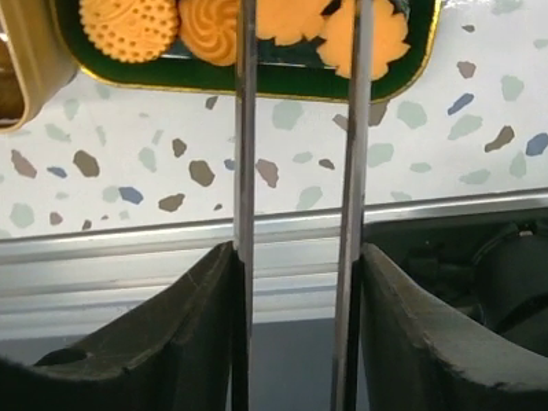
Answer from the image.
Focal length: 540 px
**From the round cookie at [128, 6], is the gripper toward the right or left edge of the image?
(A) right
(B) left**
(A) right

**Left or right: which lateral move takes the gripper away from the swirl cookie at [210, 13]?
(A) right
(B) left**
(A) right

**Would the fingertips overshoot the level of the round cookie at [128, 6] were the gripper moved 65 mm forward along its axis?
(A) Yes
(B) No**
(B) No

